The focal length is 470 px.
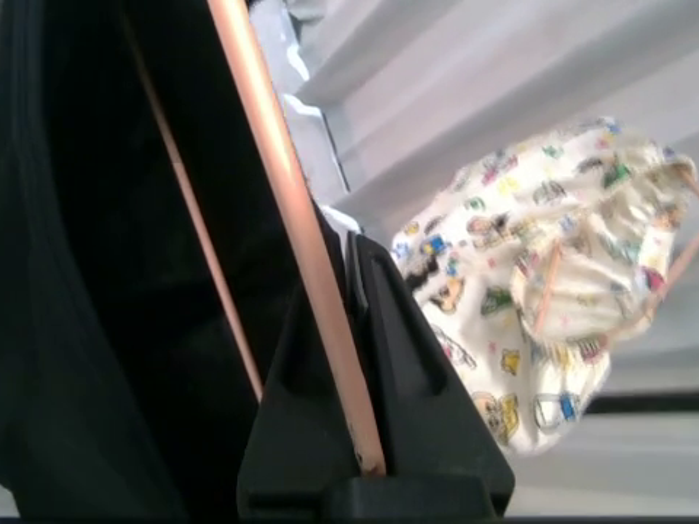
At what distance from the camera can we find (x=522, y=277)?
1.530 ft

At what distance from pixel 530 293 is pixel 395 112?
1.073 m

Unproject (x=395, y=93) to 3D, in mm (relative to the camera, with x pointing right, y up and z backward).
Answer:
(132, 498, -1415)

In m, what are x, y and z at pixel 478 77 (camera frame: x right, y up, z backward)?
(0.319, 0.462, -1.214)

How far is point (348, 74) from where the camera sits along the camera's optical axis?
4.890ft

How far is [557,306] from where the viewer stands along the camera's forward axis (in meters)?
0.452

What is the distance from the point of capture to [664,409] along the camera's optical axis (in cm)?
48.1

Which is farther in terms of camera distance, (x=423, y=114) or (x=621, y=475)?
(x=423, y=114)

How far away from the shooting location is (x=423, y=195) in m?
1.406

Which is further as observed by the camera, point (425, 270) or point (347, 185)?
point (347, 185)

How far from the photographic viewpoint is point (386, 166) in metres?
1.488

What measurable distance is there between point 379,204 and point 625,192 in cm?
103.5

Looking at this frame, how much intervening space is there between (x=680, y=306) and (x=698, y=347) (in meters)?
0.080

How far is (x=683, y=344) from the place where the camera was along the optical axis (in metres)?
0.946

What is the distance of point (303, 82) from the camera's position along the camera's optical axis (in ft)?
5.286

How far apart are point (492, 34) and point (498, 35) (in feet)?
0.059

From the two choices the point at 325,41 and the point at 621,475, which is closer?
the point at 621,475

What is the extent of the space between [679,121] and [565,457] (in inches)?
30.74

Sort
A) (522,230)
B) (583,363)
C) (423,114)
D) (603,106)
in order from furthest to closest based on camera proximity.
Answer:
1. (423,114)
2. (603,106)
3. (522,230)
4. (583,363)

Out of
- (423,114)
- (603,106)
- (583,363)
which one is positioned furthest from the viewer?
(423,114)

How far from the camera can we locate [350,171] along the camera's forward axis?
63.16 inches

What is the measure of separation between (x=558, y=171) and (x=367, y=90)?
41.40 inches

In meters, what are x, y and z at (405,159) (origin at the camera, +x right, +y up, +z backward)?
(0.152, 0.284, -1.330)
